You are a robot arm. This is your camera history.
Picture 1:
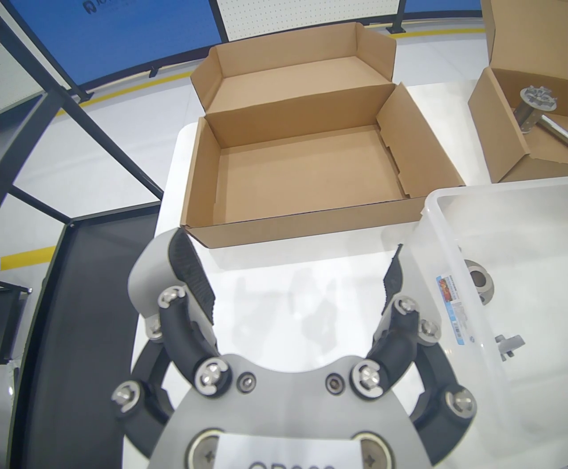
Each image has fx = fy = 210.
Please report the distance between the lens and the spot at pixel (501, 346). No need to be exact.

0.20 m

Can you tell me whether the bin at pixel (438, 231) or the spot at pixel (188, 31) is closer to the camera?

the bin at pixel (438, 231)

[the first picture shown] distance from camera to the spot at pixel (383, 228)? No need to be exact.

0.28 m

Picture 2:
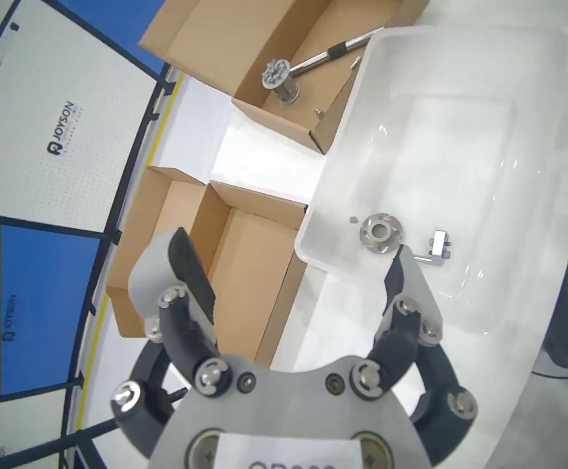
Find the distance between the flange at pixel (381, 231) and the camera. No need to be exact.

0.28 m

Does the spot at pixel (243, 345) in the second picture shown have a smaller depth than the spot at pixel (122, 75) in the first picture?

yep

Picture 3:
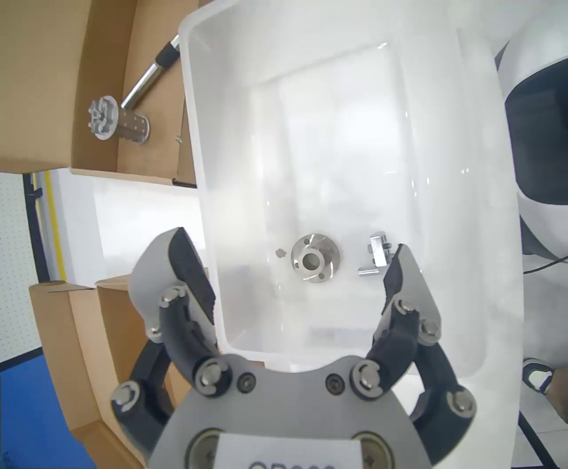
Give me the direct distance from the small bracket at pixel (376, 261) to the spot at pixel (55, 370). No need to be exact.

0.60 m

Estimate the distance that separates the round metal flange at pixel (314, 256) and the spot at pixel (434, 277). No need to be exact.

0.12 m

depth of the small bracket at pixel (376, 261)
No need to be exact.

0.21 m

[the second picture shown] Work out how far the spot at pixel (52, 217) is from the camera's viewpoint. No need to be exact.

1.42 m

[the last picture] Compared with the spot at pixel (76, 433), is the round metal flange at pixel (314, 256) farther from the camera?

nope

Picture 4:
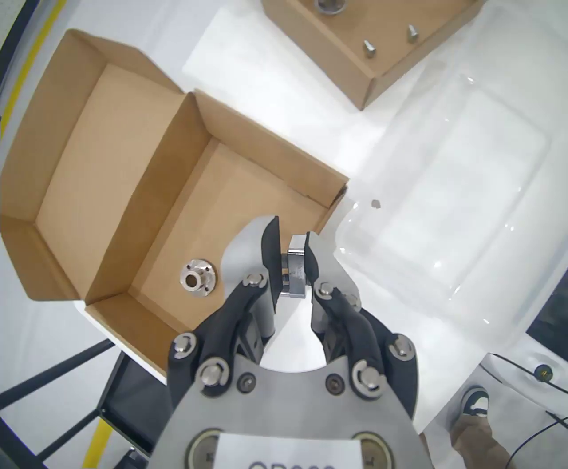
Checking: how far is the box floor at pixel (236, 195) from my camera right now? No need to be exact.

0.31 m

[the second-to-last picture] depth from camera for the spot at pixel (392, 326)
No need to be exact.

0.08 m

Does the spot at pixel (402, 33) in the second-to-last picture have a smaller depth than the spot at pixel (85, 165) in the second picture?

yep

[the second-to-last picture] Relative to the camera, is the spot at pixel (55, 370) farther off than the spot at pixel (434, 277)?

yep

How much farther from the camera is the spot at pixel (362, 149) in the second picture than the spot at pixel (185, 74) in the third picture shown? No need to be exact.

0.13 m

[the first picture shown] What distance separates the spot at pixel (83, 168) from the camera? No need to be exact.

1.19 m

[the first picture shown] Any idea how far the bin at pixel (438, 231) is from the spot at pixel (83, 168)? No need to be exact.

1.68 m

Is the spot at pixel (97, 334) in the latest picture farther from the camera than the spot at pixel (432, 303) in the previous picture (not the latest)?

yep

